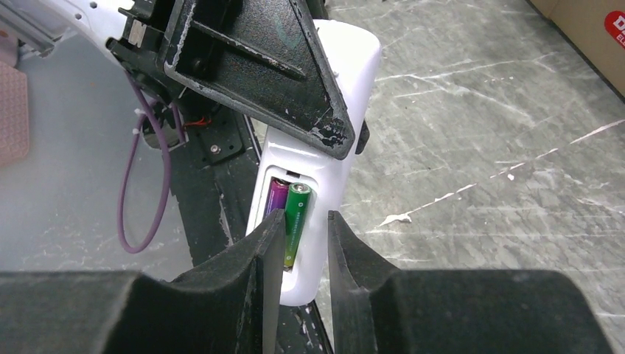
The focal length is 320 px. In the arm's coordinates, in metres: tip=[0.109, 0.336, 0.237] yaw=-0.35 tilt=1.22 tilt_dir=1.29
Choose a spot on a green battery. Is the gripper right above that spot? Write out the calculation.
Green battery: pixel (295, 206)
Going straight down, the gripper lands at: (305, 215)
Error right in the picture ≈ -0.003 m
Error up in the picture ≈ 0.003 m
Picture right, in the arm's axes = (cos(yaw), sin(yaw)) = (cos(-0.35), sin(-0.35)) = (0.939, -0.343)
Picture up, in the arm's axes = (-sin(yaw), cos(yaw)) = (0.343, 0.939)
Move = error right · picture right + error up · picture up = -0.003 · (0.939, -0.343) + 0.003 · (0.343, 0.939) = (-0.002, 0.004) m
New position = tip + move = (0.109, 0.336) + (-0.002, 0.004) = (0.107, 0.340) m
Length of the move = √((-0.002)² + 0.004²) = 0.004 m
Lined up (within 0.02 m)? 0.004 < 0.02, so yes
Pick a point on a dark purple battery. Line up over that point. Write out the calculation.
Dark purple battery: pixel (278, 186)
Going straight down, the gripper lands at: (305, 215)
Error right in the picture ≈ -0.012 m
Error up in the picture ≈ 0.014 m
Picture right, in the arm's axes = (cos(yaw), sin(yaw)) = (cos(-0.35), sin(-0.35)) = (0.939, -0.343)
Picture up, in the arm's axes = (-sin(yaw), cos(yaw)) = (0.343, 0.939)
Move = error right · picture right + error up · picture up = -0.012 · (0.939, -0.343) + 0.014 · (0.343, 0.939) = (-0.006, 0.017) m
New position = tip + move = (0.109, 0.336) + (-0.006, 0.017) = (0.103, 0.353) m
Length of the move = √((-0.006)² + 0.017²) = 0.018 m
Lined up to begin with (within 0.02 m)? 0.018 < 0.02, so yes
